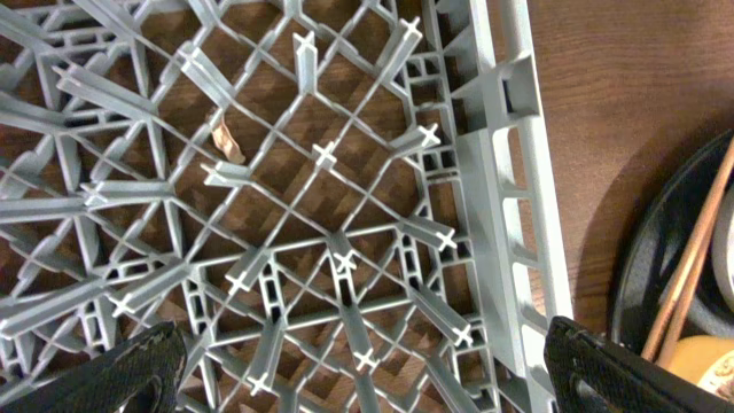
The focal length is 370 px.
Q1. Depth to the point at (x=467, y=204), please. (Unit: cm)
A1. Approximately 27.0 cm

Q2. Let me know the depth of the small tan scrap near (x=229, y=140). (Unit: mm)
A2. Approximately 257 mm

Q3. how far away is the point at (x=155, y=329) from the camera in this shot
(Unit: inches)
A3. Approximately 3.4 in

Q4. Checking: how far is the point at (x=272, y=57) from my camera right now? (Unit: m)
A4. Approximately 0.255 m

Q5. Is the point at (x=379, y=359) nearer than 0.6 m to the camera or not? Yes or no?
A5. Yes

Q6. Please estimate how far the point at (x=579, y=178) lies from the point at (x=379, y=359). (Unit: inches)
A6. Approximately 8.4 in

